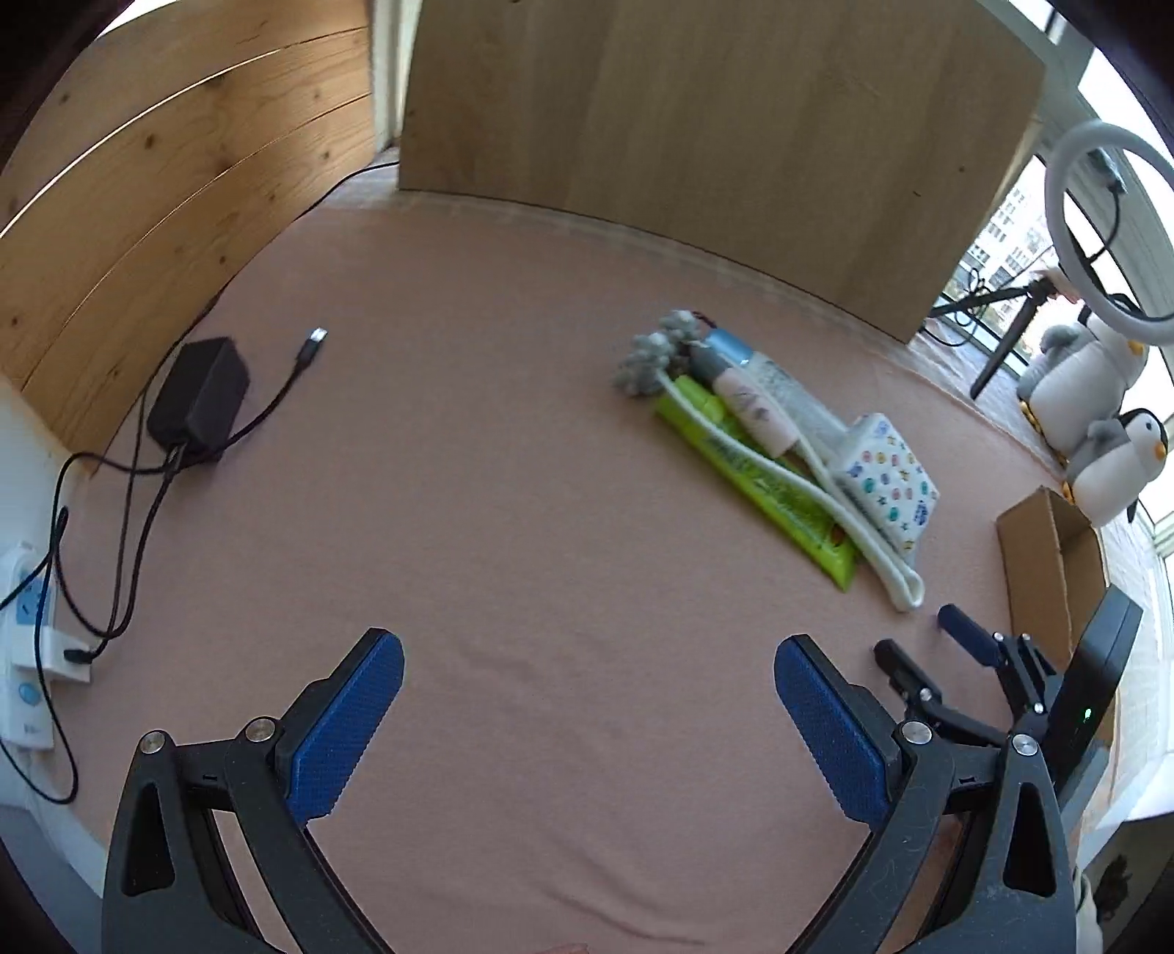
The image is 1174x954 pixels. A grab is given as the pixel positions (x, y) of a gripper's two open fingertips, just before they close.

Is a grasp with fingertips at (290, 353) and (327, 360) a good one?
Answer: Yes

